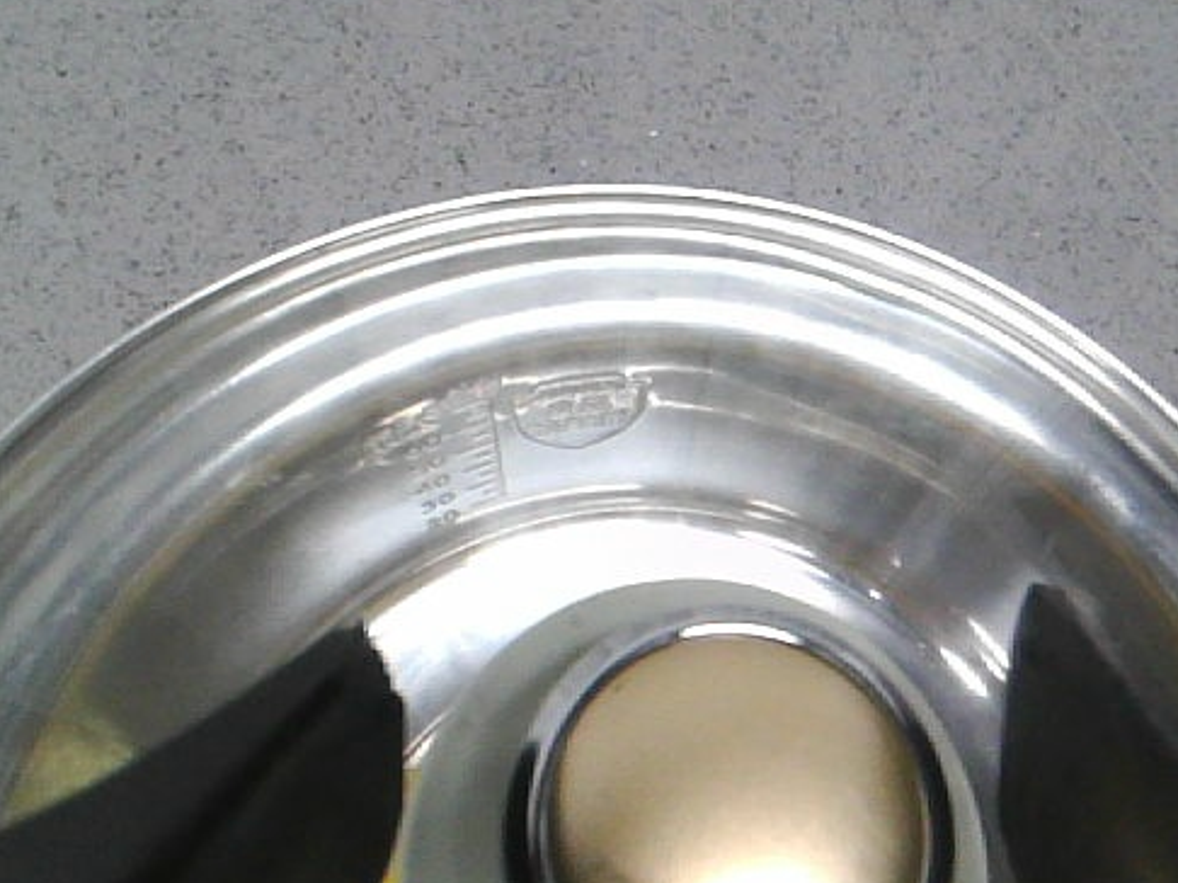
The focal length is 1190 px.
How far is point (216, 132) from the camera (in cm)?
38.9
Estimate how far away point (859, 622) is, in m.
0.271
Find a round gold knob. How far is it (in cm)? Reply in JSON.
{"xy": [735, 825], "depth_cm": 11.8}
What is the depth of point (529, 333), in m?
0.218
